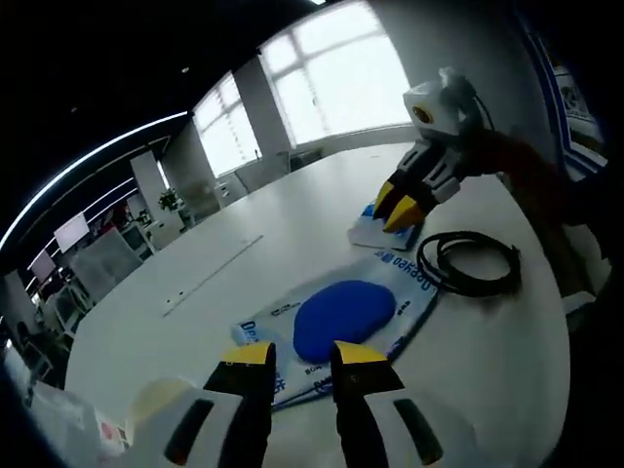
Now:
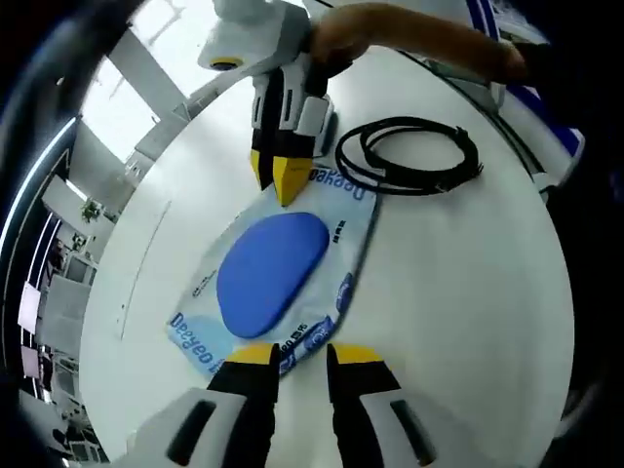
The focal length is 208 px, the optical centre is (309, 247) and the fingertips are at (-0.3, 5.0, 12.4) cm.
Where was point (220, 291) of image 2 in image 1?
[299, 318]
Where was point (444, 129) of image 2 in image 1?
[501, 247]
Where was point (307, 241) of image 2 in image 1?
[378, 307]
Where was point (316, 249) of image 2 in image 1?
[383, 314]
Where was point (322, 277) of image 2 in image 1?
[382, 334]
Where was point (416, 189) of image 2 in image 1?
[467, 292]
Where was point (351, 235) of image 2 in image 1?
[411, 312]
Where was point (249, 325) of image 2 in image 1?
[314, 350]
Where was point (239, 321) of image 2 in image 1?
[307, 345]
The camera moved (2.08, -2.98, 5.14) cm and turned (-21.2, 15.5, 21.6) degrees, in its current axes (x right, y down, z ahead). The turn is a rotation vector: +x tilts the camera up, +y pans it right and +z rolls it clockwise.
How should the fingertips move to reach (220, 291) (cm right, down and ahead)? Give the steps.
In image 1: (299, 318)
Lens distortion: small
With the camera's turn undone = (299, 318) rotated by (21.2, -15.5, -21.6) degrees = (256, 250)
Shift in y = 250 - 291 = -41 px
Pixels from centre = 250 - 247 = 3 px
Depth = (focal length * move down - pixels from centre * move ahead) / shift = (208 * (-2.98) - 3 * 5.14) / (-41) = (-619.84 - 15.42) / (-41) = -635.26 / (-41) = 15.5 cm
Right of the camera: about -7.2 cm
Down from the camera: about 3.5 cm
Offset = (right, down, depth) - fingertips = (-7.2, 3.5, 15.5) - (-0.3, 5.0, 12.4) = (-6.9, -1.5, 3.1) cm
Between the fingers? no
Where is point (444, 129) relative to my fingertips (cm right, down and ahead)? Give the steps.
In image 1: (501, 247)
Lens distortion: too large to triangulate
Depth by eye: about 16.8 cm
Right of the camera: about 15.2 cm
Down from the camera: about -13.4 cm
Offset = (right, down, depth) - fingertips = (15.2, -13.4, 16.8) - (-0.3, 5.0, 12.4) = (15.5, -18.4, 4.4) cm
Between the fingers? no
